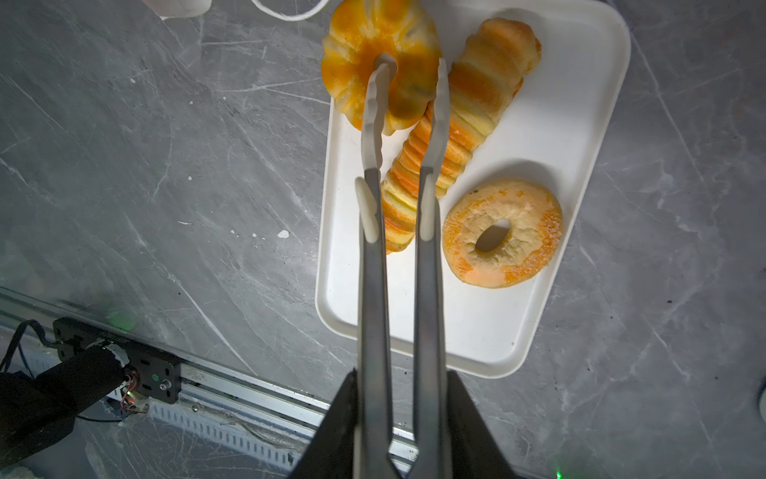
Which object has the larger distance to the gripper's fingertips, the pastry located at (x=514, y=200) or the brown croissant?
The brown croissant.
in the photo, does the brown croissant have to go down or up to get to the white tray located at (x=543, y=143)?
Down.
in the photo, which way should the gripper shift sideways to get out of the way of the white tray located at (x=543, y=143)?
Left.
